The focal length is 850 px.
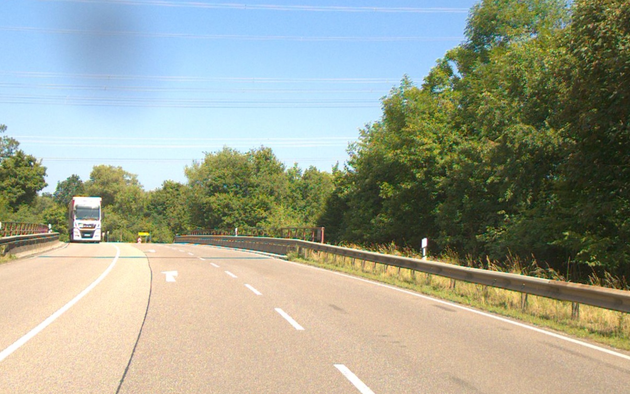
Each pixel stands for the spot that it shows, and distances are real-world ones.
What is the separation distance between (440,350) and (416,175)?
2381 cm

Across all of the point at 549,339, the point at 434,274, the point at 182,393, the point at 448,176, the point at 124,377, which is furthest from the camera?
the point at 448,176

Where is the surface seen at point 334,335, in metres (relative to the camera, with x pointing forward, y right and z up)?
(11.57, 0.26, -1.79)

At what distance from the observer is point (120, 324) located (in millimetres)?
12211

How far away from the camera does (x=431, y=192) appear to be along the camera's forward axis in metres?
34.2

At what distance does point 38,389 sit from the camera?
7.39 meters

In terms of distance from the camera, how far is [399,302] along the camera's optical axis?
16448 mm

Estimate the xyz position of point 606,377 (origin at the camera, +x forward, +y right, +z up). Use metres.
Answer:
(8.82, 2.97, -1.76)

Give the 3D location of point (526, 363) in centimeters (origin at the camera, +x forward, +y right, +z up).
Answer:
(949, 233, -175)

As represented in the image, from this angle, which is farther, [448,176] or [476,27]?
[476,27]

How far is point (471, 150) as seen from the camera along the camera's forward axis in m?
30.0

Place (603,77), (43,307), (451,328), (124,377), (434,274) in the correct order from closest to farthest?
(124,377) → (451,328) → (43,307) → (603,77) → (434,274)

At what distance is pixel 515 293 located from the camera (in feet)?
57.0

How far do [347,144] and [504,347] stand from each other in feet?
103

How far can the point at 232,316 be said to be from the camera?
44.1 ft

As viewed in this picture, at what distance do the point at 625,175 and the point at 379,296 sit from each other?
8798 mm

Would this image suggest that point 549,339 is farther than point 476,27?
No

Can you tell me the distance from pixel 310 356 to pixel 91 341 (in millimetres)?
2836

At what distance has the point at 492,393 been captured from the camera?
25.6 feet

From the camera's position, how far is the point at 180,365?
8.81m

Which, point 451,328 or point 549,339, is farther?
point 451,328

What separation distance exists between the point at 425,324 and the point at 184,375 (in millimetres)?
5417

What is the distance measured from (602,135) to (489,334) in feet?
37.0
